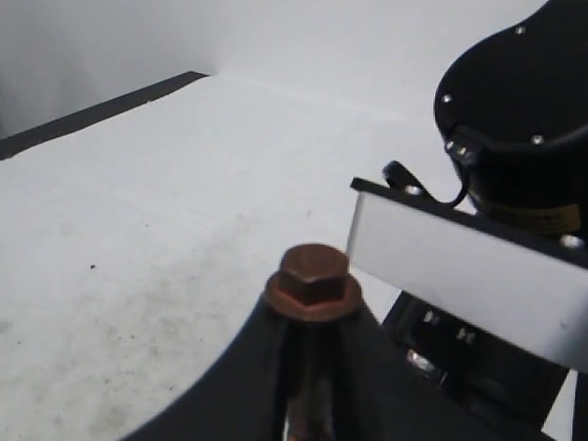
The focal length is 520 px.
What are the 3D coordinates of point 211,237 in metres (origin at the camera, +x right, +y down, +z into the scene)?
(-0.076, 0.016, 0.484)

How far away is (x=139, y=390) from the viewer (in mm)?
341

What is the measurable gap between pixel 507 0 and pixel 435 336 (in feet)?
1.910

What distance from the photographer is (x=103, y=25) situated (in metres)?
0.956

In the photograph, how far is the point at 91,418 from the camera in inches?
12.75

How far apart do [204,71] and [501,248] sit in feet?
2.774

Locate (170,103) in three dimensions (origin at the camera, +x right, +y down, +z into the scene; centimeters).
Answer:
(-18.2, -17.2, 76.4)

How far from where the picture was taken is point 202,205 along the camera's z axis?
53.3 cm

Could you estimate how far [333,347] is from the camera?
10.0 cm

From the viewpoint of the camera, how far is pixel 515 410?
164 mm

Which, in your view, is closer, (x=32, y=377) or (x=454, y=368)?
(x=454, y=368)

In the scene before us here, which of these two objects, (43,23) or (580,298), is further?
(43,23)

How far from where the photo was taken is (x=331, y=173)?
1.980 feet

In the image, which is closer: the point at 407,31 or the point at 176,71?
the point at 407,31

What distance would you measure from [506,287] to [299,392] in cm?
5.7

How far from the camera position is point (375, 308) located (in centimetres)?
41.4

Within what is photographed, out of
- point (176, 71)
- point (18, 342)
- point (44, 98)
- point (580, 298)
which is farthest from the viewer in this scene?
point (44, 98)

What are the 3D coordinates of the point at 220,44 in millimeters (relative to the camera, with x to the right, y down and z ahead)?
(-122, -294, 859)

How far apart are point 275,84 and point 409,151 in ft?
0.947

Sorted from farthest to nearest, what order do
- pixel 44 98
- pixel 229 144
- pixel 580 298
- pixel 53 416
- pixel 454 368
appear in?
1. pixel 44 98
2. pixel 229 144
3. pixel 53 416
4. pixel 454 368
5. pixel 580 298

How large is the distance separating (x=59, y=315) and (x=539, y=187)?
34.9cm

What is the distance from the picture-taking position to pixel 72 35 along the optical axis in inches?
39.57
